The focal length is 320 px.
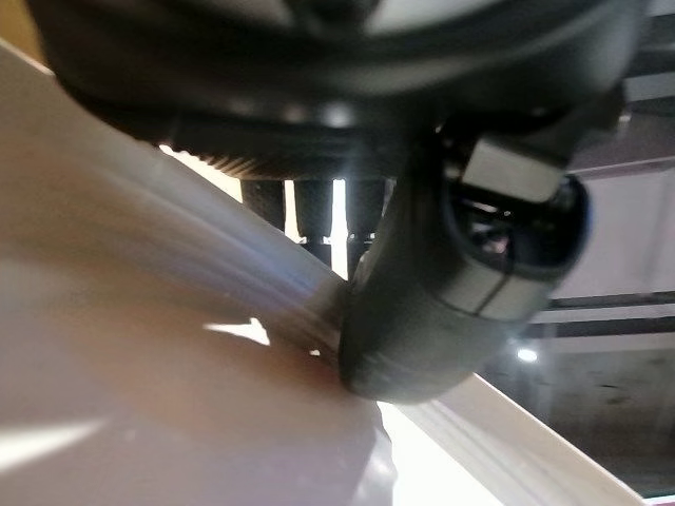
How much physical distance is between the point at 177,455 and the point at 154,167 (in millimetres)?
83

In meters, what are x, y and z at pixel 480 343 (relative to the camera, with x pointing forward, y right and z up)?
(0.063, 0.025, -0.015)

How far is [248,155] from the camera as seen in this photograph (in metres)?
0.07

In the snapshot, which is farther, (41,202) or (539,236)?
(41,202)

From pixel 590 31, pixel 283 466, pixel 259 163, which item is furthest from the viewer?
pixel 283 466

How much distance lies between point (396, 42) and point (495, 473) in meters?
0.15

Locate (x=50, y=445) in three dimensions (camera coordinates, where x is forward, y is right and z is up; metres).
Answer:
(0.076, -0.071, -0.042)

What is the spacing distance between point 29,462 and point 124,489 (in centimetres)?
2.2

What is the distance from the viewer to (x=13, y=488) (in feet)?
0.22

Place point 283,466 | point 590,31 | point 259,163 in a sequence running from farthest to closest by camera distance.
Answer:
point 283,466 > point 259,163 > point 590,31

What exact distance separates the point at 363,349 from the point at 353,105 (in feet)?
0.17

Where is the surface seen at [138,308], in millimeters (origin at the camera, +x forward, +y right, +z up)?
(103, -68, -13)

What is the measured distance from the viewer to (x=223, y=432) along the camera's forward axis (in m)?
0.10

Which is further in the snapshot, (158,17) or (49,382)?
(49,382)

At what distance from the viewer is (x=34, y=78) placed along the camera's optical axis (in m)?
0.08

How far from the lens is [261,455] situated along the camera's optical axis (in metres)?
0.10

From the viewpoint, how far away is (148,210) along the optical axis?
10.2 centimetres

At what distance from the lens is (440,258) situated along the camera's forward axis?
0.169 feet

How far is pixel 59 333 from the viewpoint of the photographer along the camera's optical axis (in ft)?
0.29

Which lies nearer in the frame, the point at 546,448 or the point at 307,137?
the point at 307,137

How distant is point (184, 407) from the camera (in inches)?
3.74

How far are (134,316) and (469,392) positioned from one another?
118 millimetres

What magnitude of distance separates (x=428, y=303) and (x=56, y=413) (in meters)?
0.09
